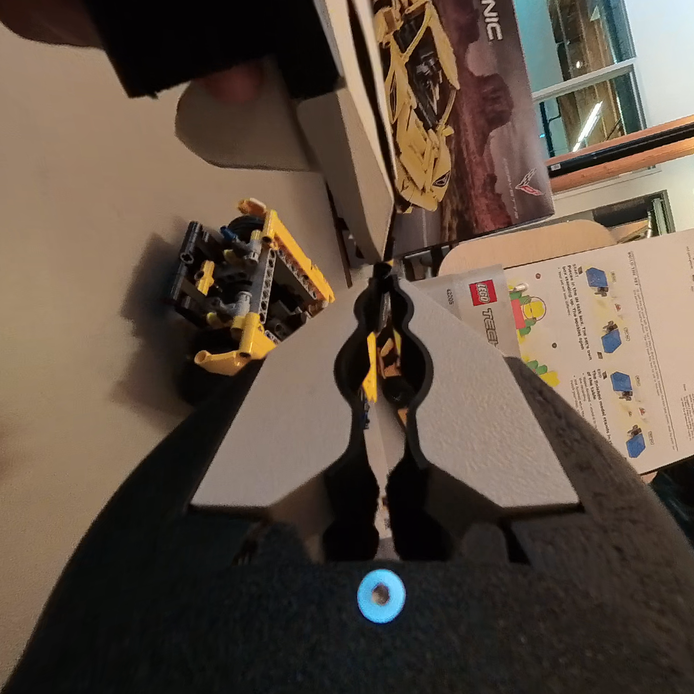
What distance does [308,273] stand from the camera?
288 mm

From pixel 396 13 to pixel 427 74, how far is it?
77 millimetres

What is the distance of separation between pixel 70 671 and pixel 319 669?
3.0cm

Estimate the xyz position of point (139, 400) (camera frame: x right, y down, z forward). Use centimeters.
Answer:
(-10.0, 2.4, 20.7)

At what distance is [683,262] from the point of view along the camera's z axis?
0.460 meters

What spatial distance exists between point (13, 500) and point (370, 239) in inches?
6.13

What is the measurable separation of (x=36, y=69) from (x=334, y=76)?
177 mm

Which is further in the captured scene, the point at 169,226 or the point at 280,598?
the point at 169,226

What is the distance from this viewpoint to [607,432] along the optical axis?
0.458 metres

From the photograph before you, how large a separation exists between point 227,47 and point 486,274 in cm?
35.8

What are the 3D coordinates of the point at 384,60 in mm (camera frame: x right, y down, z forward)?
(46, -344, 448)

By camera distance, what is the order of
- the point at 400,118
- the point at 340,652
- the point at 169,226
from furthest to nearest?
the point at 400,118 → the point at 169,226 → the point at 340,652

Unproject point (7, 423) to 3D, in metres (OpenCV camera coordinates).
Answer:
(-0.121, 0.026, 0.158)

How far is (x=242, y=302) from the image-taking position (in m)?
0.222

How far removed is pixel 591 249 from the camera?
17.75 inches

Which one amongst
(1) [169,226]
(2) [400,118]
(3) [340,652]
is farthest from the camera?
(2) [400,118]

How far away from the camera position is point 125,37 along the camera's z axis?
0.310 ft

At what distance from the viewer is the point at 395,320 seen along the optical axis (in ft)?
0.402

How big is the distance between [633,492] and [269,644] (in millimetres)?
59

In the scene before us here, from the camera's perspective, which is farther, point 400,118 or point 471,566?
point 400,118

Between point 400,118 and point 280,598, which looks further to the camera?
point 400,118

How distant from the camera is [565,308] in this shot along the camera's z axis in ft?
1.484

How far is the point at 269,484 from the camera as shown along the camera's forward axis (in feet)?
0.231
